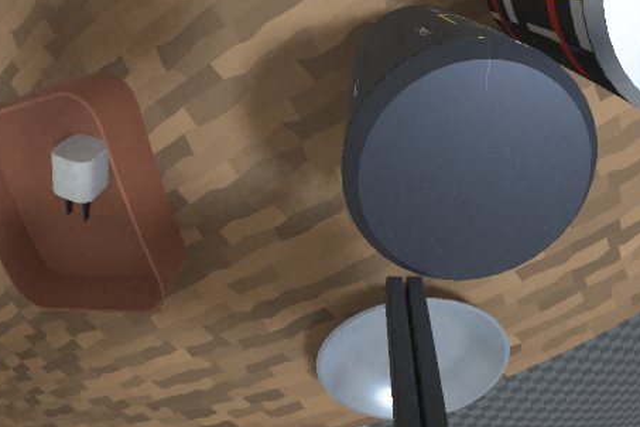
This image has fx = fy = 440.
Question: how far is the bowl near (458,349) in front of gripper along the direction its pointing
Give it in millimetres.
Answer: 109 mm

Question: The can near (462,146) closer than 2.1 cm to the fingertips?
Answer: no

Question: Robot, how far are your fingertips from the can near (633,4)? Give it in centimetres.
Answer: 10.0 cm

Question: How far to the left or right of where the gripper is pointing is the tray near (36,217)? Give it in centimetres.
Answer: left 23.9 cm

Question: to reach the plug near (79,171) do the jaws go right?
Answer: no

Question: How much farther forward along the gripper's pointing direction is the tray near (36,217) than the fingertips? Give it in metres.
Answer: 0.115 m

